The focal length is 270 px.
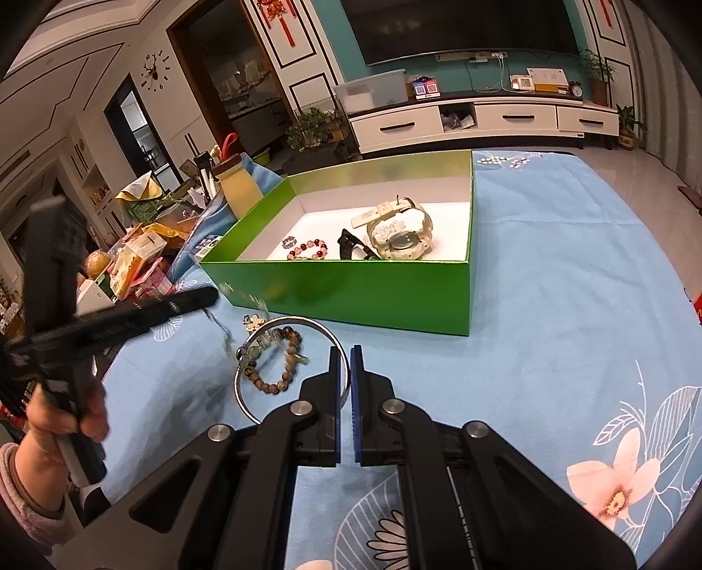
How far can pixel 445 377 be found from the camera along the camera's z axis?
0.570 feet

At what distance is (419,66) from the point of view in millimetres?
1422

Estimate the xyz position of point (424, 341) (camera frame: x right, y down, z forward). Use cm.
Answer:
(6.0, 4.4, 20.1)

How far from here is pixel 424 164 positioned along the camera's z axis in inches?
11.77

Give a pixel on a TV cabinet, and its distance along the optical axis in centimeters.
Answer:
(482, 118), 133.7 centimeters

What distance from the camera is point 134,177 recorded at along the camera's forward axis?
8.768ft

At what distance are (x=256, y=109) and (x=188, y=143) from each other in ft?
3.627

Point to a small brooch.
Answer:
[253,323]

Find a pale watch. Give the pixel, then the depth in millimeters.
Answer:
(402, 233), 272 millimeters

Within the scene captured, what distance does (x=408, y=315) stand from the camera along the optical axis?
196 millimetres

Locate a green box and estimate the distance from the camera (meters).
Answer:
(364,290), 0.194 meters

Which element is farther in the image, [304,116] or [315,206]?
[304,116]

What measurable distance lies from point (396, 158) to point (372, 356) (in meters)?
0.241

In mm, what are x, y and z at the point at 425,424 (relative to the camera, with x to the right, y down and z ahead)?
(23, 41, 69)

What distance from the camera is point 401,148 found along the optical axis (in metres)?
1.692

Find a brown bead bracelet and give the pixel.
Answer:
(276, 363)

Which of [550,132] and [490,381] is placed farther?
[550,132]

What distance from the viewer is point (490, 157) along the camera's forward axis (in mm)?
398

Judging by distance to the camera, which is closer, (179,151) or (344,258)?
(344,258)

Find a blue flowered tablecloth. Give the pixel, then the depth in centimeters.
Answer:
(570,307), 16.7 centimeters

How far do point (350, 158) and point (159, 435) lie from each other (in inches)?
80.83

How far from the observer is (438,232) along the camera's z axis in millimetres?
289
